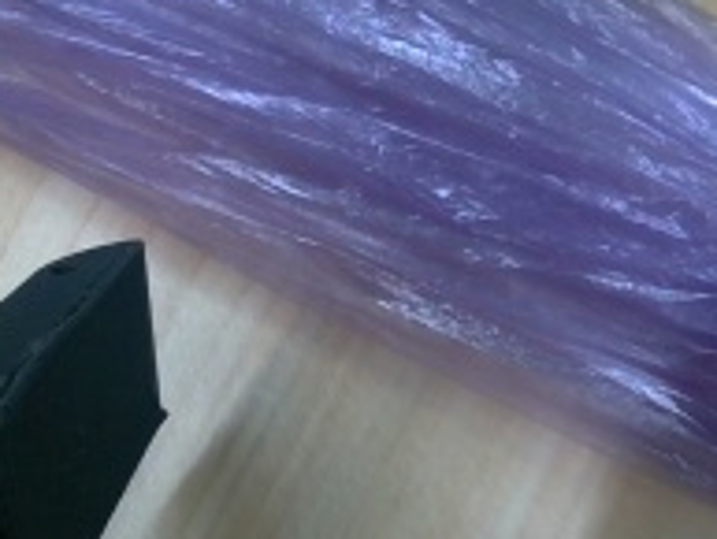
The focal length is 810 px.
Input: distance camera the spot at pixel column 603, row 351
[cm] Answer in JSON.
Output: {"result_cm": 10.2}
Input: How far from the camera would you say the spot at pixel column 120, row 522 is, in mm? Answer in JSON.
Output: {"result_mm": 108}
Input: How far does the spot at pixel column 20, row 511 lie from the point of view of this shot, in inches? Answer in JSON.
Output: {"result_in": 2.7}
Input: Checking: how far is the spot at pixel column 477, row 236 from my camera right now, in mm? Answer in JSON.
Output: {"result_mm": 107}
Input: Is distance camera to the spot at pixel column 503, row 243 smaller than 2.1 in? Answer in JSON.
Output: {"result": false}
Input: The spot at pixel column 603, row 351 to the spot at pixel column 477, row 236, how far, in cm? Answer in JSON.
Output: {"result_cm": 2.2}
